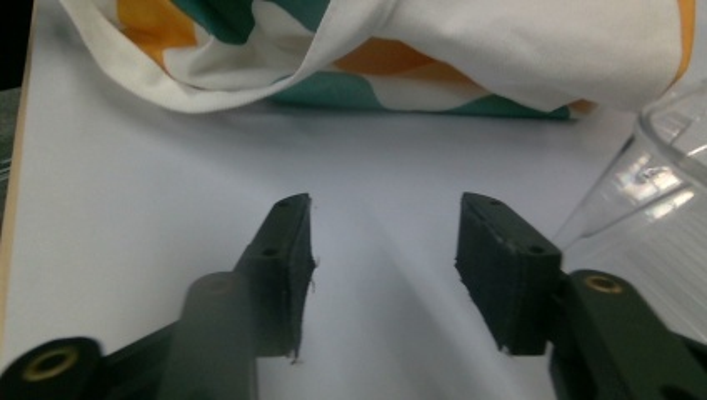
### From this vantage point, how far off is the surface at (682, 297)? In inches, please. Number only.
5.2

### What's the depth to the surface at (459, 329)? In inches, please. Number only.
5.1

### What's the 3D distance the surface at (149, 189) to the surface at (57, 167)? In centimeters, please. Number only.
5.5

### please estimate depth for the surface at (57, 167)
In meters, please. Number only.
0.182

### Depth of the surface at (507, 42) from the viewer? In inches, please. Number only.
5.8

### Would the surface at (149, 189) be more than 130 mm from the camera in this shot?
yes

